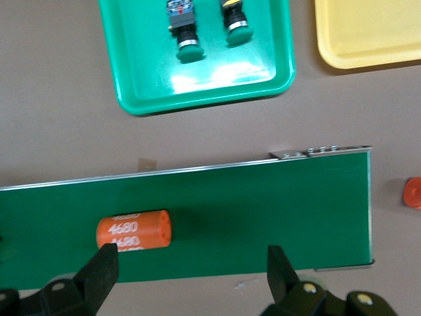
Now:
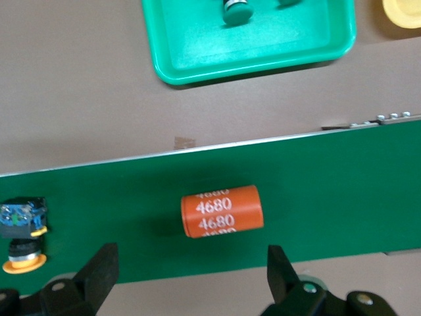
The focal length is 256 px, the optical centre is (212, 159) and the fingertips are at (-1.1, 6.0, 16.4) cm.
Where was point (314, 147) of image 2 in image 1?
[248, 176]
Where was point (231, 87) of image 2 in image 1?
[188, 116]
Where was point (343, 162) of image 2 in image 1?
[274, 189]
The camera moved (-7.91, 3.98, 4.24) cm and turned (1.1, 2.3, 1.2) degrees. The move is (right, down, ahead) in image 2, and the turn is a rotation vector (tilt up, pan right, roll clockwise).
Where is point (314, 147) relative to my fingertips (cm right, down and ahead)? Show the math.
In image 1: (248, 176)
Lens distortion: small
Without the rotation = (248, 176) rotated by (-1.1, -2.3, -1.2) degrees = (238, 180)
Shift in x = 238 - 314 = -76 px
Pixels from centre = 238 - 212 = 26 px
Depth = (focal length × move right - pixels from centre × move ahead) / shift = (256 × (-7.91) - 26 × 4.24) / (-76) = (-2024.96 - 110.24) / (-76) = -2135.2 / (-76) = 28.1 cm
Right of the camera = (x - centre x) × depth / focal length = (314 - 212) × 28.1 / 256 = 11.2 cm
Down from the camera = (y - centre y) × depth / focal length = (147 - 159) × 28.1 / 256 = -1.3 cm
Offset = (right, down, depth) - fingertips = (11.2, -1.3, 28.1) - (-1.1, 6.0, 16.4) = (12.3, -7.3, 11.7) cm
Would closing now pinch that exact spot? no
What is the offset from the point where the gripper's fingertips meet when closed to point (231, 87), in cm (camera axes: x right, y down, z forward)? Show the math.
In image 1: (188, 116)
Lens distortion: small
Without the rotation = (188, 116) rotated by (-1.1, -2.3, -1.2) degrees = (177, 121)
Shift in x = 177 - 231 = -54 px
Pixels from centre = 177 - 212 = -35 px
Depth = (focal length × move right - pixels from centre × move ahead) / shift = (256 × (-7.91) - (-35) × 4.24) / (-54) = (-2024.96 - (-148.4)) / (-54) = -1876.56 / (-54) = 34.8 cm
Right of the camera = (x - centre x) × depth / focal length = (231 - 212) × 34.8 / 256 = 2.6 cm
Down from the camera = (y - centre y) × depth / focal length = (87 - 159) × 34.8 / 256 = -9.8 cm
Offset = (right, down, depth) - fingertips = (2.6, -9.8, 34.8) - (-1.1, 6.0, 16.4) = (3.7, -15.8, 18.4) cm
Would closing now pinch that exact spot? no
